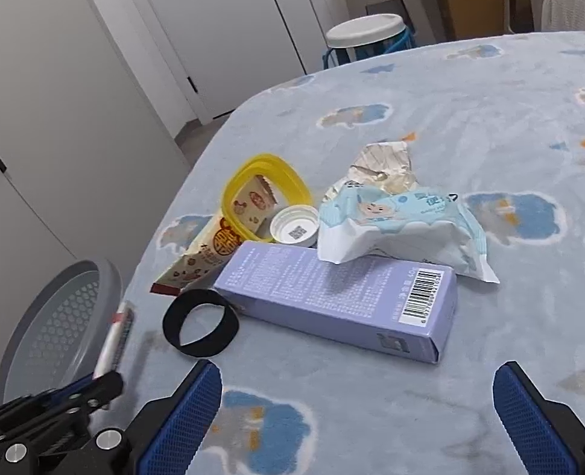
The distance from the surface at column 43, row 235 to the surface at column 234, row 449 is 693 millimeters.
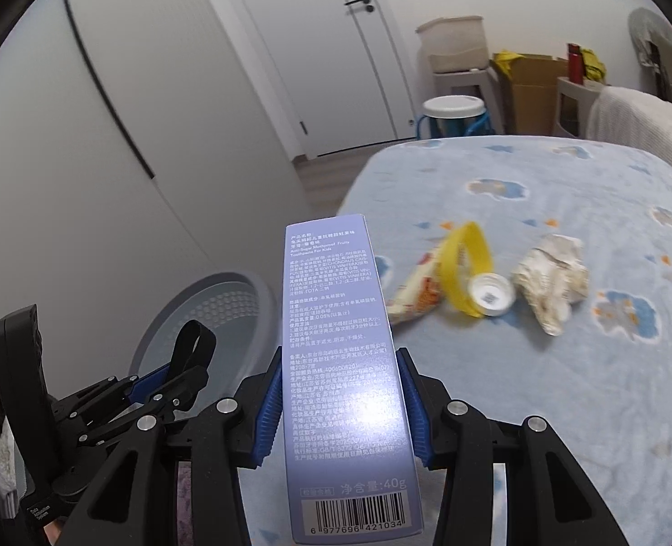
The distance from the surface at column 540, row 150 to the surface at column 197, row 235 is 781 millimeters.
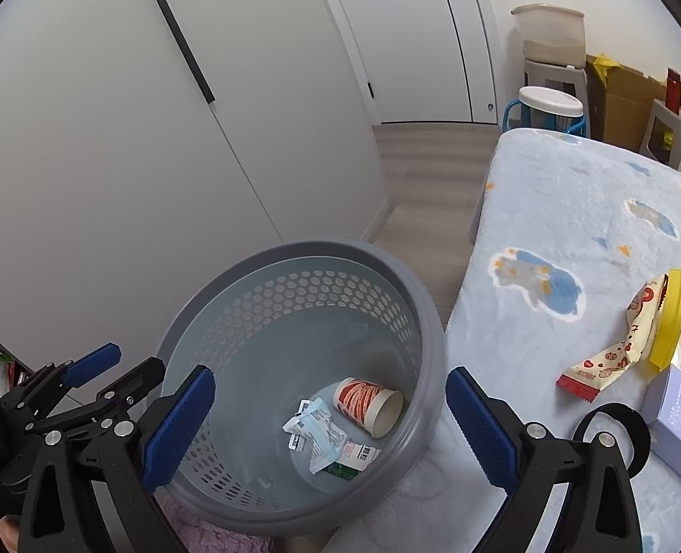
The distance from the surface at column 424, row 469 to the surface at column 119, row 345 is 453 millimeters.
